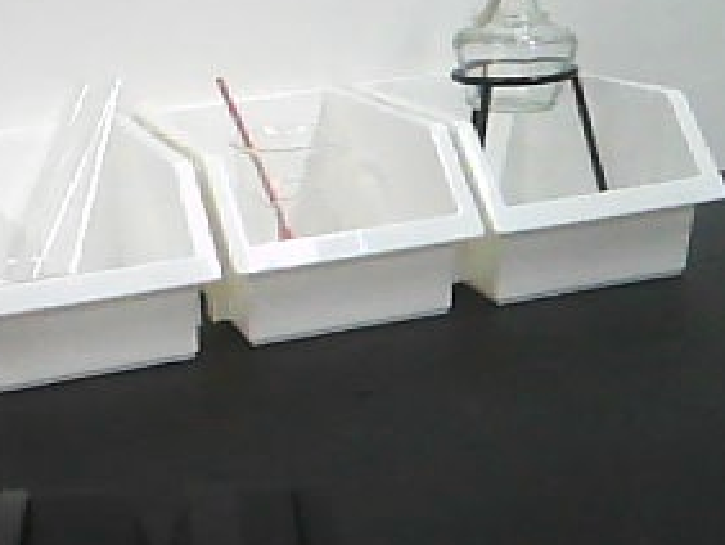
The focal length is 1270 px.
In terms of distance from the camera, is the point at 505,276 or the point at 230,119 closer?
the point at 505,276

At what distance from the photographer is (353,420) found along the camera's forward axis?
0.642 m

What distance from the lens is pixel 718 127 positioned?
108.1 cm

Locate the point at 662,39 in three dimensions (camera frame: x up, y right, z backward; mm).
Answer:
(181, 228, -1038)

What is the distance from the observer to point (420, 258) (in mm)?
761

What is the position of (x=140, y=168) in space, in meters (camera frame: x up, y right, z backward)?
(0.066, -0.138, -0.786)

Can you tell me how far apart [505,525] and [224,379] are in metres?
0.212

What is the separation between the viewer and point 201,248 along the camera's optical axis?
2.293 feet

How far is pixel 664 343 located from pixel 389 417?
0.175 meters

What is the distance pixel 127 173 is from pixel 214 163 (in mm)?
112

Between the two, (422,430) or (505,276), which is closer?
(422,430)

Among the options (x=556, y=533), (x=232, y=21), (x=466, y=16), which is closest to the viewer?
(x=556, y=533)

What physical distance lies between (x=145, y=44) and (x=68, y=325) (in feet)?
0.882

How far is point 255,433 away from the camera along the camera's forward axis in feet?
2.072

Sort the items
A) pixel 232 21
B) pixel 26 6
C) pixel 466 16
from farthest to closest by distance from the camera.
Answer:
pixel 466 16, pixel 232 21, pixel 26 6

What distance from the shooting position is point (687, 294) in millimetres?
805

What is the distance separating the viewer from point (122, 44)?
2.857 feet

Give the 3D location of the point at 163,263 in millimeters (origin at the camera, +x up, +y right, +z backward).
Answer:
(5, -108, -690)

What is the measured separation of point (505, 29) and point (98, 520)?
2.458 feet

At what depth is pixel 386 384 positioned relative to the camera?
68.5 cm

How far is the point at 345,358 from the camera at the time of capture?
2.375ft

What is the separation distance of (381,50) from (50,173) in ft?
0.864

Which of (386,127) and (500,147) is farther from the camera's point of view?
(500,147)
